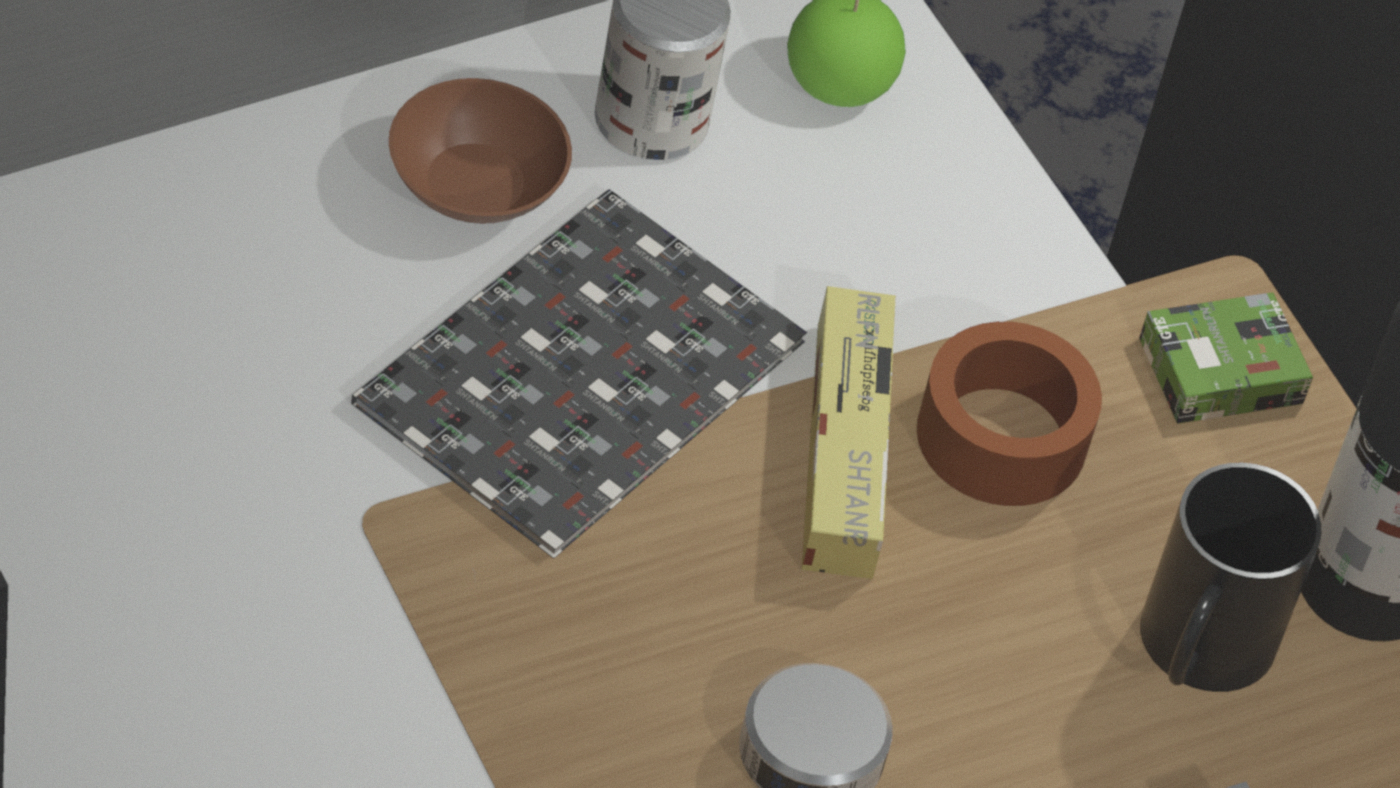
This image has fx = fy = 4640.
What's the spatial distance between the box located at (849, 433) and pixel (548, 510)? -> approximately 0.19 m
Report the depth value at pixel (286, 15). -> approximately 2.88 m
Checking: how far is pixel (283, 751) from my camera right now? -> approximately 2.63 m
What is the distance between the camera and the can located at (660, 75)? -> approximately 2.88 m
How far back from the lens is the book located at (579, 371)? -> approximately 2.82 m
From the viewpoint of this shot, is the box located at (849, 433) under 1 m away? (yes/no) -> no
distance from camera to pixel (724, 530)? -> approximately 2.77 m
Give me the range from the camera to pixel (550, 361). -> approximately 2.82 m
